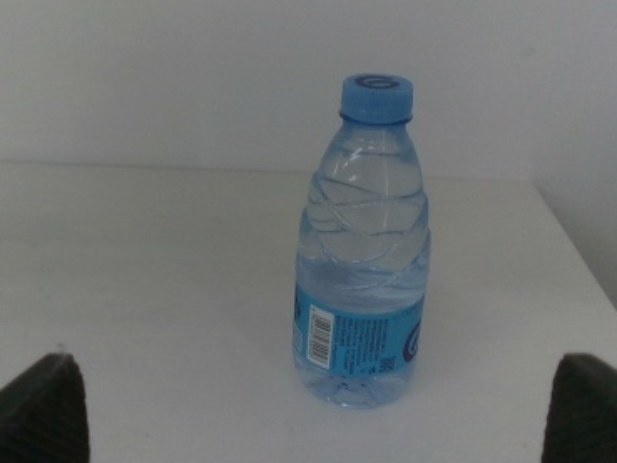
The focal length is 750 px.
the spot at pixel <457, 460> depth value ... 35.9 centimetres
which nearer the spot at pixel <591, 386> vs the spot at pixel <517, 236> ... The spot at pixel <591, 386>
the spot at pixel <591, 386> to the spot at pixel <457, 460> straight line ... 26.8 centimetres
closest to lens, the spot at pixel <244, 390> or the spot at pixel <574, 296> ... The spot at pixel <244, 390>
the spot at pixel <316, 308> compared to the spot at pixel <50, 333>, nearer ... The spot at pixel <316, 308>
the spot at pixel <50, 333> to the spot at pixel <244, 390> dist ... 12.1 centimetres
